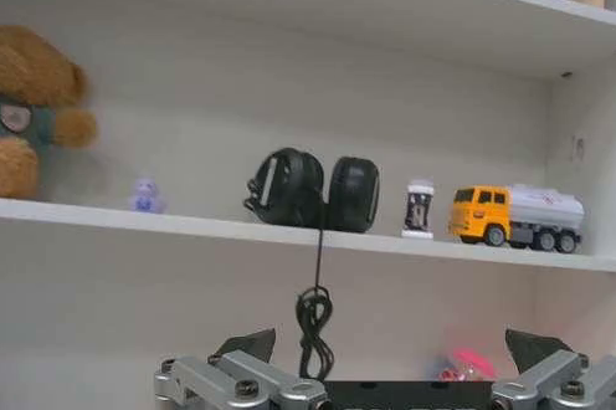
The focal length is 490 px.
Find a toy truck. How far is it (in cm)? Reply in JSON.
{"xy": [520, 216], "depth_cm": 70.7}
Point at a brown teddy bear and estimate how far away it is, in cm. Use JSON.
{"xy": [30, 87], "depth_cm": 61.0}
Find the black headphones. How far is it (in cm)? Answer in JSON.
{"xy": [287, 186], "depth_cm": 56.9}
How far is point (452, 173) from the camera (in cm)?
86.3
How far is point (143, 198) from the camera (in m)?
0.579
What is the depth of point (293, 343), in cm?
78.5
